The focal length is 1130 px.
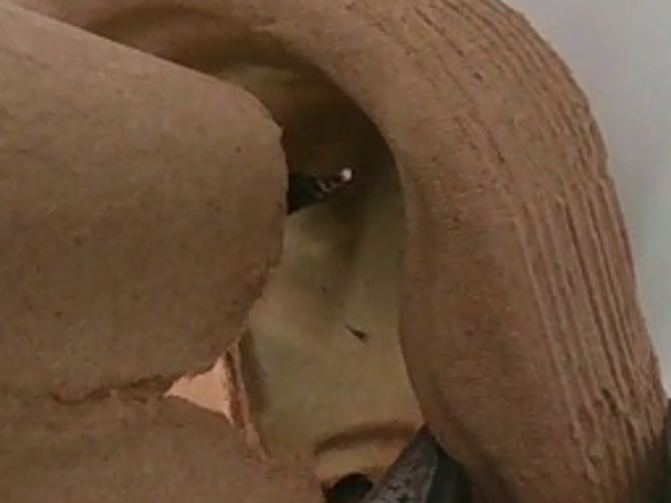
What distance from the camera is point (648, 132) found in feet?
0.597

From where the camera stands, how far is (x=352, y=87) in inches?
5.28

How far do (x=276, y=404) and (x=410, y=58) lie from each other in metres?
0.064

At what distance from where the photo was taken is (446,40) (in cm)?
13.5

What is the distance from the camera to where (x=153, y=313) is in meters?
0.123

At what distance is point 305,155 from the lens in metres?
0.158

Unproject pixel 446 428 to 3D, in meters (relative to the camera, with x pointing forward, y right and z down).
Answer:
(0.127, 0.013, 0.020)

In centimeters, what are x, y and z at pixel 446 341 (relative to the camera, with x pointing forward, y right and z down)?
(12.5, 1.3, 1.0)

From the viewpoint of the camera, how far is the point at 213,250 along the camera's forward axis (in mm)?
129

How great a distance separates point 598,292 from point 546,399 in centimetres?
1.7

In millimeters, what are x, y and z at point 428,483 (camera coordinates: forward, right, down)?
(118, 10, 24)

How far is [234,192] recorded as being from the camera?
131mm

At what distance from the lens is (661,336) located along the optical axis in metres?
0.181

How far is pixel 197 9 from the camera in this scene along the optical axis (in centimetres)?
14.0
